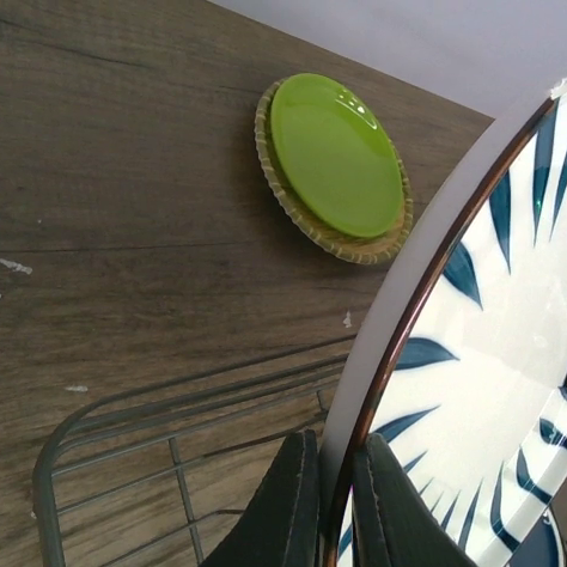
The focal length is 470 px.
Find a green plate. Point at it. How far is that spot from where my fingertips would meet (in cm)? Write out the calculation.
Where the fingertips would meet: at (336, 461), depth ~ 9.5 cm
Green plate: at (335, 154), depth ~ 41.4 cm
Forward = object depth - fingertip depth = 41.4 - 9.5 = 31.9 cm
Right of the fingertips ~ 0.1 cm
Down from the fingertips ~ -15.5 cm
Total distance = sqrt(forward**2 + right**2 + down**2) = sqrt(31.9**2 + 0.1**2 + (-15.5)**2) = 35.5 cm
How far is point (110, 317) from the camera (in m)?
0.265
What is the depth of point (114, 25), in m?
0.326
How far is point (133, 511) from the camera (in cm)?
24.3
